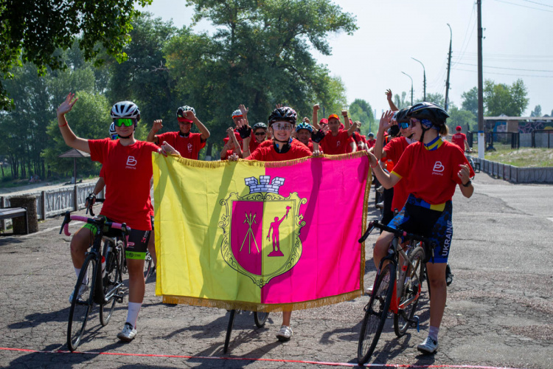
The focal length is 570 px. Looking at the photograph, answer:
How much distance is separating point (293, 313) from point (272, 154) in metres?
1.87

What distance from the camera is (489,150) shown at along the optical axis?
149ft

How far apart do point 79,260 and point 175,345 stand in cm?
129

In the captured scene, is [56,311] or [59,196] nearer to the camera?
[56,311]

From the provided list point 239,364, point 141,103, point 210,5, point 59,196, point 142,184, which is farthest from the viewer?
point 141,103

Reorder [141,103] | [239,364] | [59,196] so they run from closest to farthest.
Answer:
1. [239,364]
2. [59,196]
3. [141,103]

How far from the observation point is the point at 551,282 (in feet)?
25.1

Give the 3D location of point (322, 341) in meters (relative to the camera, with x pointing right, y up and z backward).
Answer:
(0.44, -1.48, -5.36)

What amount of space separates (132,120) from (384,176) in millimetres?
2500

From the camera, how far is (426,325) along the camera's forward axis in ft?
19.4

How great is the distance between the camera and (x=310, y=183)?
5520 mm

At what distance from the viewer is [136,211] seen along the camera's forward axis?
5.55m

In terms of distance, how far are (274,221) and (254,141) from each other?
4.11 meters

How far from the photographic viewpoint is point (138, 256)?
5547mm

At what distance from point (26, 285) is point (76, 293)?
3405mm

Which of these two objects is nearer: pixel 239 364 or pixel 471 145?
pixel 239 364

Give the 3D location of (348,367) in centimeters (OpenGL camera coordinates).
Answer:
(59, -150, -464)

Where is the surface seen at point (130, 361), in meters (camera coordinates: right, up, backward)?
(-1.23, -1.49, -4.78)

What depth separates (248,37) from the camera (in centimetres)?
4372

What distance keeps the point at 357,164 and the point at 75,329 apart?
10.2ft

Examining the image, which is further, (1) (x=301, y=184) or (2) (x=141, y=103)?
(2) (x=141, y=103)

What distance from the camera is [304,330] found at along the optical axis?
5.71 meters

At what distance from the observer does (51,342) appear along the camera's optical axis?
5.30 metres
